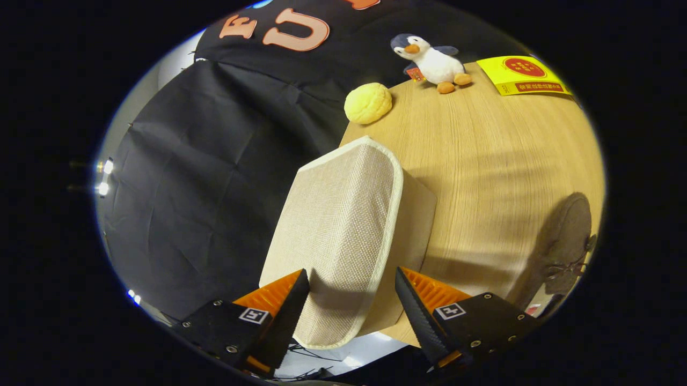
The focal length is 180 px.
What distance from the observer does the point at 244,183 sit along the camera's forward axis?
0.73m

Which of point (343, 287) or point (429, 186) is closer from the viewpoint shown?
point (343, 287)

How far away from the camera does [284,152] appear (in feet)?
2.81

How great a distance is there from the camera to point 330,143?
1017mm

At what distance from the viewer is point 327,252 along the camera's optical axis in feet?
0.48

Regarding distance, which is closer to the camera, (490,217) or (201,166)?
(490,217)

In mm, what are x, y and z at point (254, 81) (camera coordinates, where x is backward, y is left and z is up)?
(-672, 537, 779)

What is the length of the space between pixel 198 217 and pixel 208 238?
119 mm

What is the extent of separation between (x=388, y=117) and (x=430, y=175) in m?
0.31

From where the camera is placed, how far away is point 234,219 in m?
0.70

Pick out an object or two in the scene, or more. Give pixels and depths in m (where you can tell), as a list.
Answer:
- yellow packet [520,74]
- wooden table [482,155]: 0.239 m
- yellow bun-shaped toy [368,103]: 0.451 m
- plush penguin [432,59]
- beige fabric storage box [416,225]: 0.228 m
- dark grey laced shoe [563,241]

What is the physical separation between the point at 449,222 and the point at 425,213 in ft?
0.18

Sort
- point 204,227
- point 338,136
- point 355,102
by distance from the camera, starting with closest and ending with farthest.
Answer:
1. point 355,102
2. point 204,227
3. point 338,136

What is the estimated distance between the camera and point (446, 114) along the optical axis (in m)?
0.33

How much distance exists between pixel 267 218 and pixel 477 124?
0.90m

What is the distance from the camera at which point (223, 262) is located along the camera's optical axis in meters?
0.63

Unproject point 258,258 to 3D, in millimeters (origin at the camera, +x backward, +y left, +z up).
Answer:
(-746, 444, -329)

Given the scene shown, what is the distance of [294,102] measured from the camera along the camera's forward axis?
82.5 cm
